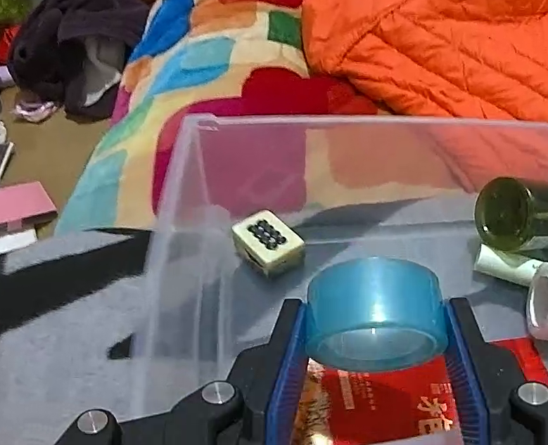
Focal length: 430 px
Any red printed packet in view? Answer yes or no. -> yes
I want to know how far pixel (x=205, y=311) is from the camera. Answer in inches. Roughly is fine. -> 8 in
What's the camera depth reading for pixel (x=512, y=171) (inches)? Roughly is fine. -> 9 in
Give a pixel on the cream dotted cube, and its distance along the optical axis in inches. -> (x=267, y=240), 9 in
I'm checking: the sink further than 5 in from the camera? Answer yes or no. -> not found
